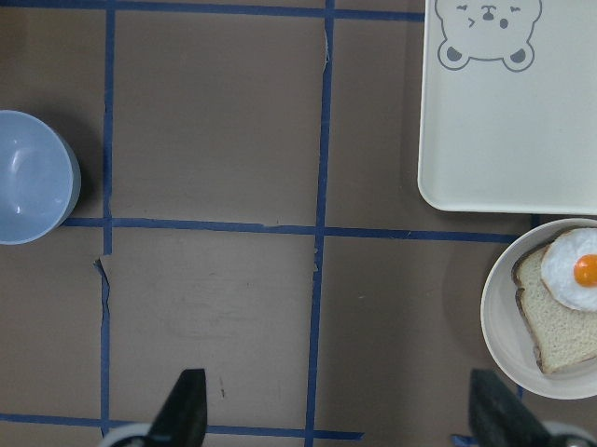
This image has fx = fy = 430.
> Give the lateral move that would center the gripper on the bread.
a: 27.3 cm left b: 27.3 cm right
b
